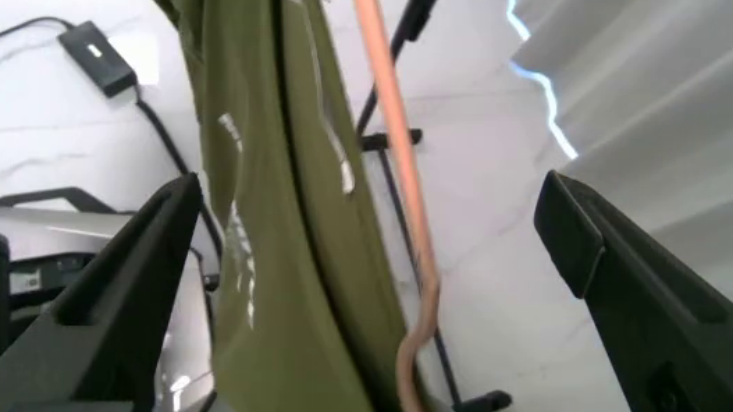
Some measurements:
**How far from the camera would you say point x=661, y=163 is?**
1139 mm

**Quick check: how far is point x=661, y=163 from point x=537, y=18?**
627 mm

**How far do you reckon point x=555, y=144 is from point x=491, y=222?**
370 mm

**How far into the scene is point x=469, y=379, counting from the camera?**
1127 mm

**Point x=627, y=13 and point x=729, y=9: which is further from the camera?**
Point x=627, y=13

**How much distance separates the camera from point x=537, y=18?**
1474 mm

